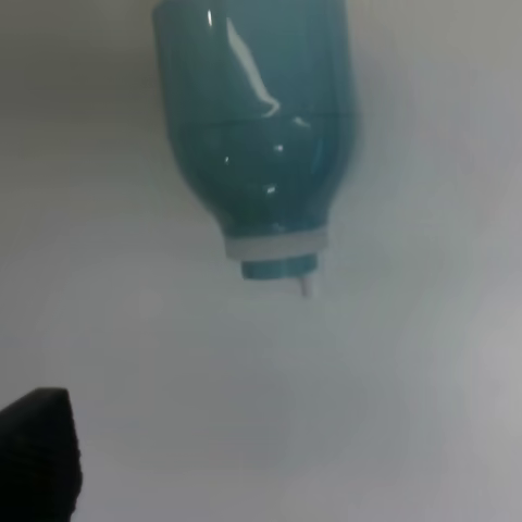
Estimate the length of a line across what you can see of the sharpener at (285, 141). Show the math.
Physical size ≈ 5.6 cm
Opposite edges: (174, 152), (354, 135)
Size in the image = sqrt((354 - 174)^2 + (152 - 135)^2) = 181 px
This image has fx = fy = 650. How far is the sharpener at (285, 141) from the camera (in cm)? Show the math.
Distance from the camera = focal length * physical size / size in the image = 650 * 5.6 / 181 = 20.1 cm
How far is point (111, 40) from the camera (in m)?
0.262
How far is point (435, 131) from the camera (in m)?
0.270
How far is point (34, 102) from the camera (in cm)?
26.4
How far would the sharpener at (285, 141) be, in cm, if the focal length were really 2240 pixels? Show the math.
Distance from the camera = focal length * physical size / size in the image = 2240 * 5.6 / 181 = 69.3 cm
